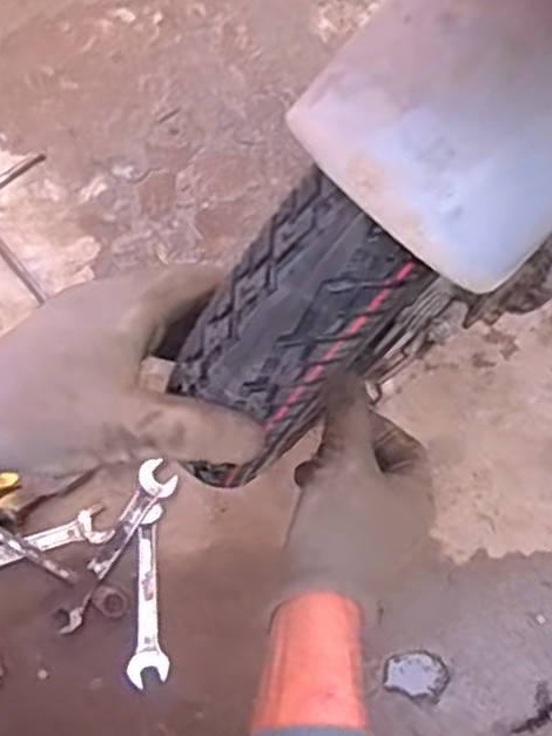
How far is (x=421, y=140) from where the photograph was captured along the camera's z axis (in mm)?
265

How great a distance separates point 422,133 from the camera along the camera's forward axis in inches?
10.43

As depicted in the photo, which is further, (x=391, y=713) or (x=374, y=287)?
(x=391, y=713)

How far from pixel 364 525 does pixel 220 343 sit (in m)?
0.158

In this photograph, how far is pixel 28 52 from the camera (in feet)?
2.730

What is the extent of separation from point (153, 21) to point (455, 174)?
67.5 centimetres

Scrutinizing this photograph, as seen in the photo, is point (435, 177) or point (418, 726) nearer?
point (435, 177)

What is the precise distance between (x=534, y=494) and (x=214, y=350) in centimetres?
44.8

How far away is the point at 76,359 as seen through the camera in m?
0.346

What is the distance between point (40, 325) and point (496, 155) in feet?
0.673

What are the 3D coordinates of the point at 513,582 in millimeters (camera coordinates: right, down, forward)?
(200, 181, 668)

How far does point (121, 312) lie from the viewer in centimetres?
35.8

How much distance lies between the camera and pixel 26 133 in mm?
808

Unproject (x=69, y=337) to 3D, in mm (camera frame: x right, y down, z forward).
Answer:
(-90, -13, 352)

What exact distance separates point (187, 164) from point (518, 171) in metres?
0.570

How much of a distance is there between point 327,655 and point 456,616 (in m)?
0.299

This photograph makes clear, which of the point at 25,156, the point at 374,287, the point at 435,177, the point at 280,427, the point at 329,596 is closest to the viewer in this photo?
the point at 435,177

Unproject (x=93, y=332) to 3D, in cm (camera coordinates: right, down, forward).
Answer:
(-8.0, -1.5, 35.3)

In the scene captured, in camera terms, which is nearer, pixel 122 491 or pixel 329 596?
pixel 329 596

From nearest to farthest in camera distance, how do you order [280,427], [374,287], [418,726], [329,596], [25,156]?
[374,287], [280,427], [329,596], [418,726], [25,156]

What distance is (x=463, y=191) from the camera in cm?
26.9

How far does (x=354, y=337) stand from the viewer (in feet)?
1.053

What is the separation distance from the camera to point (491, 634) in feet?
2.152
